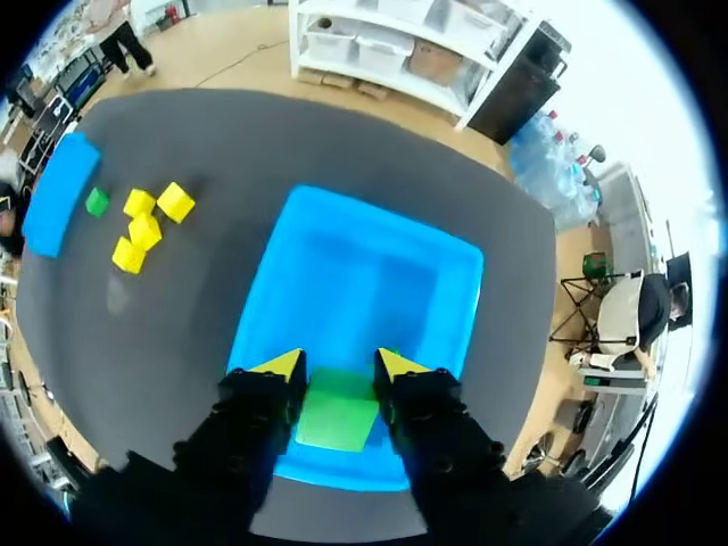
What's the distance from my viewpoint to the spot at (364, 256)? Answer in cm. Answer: 24.2
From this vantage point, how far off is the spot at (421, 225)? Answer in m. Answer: 0.183
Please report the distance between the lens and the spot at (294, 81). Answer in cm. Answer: 116.5
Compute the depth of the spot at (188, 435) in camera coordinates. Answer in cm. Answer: 18.1
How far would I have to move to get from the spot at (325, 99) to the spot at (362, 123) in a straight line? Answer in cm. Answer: 117.4
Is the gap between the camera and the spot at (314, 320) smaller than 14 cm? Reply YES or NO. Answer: NO
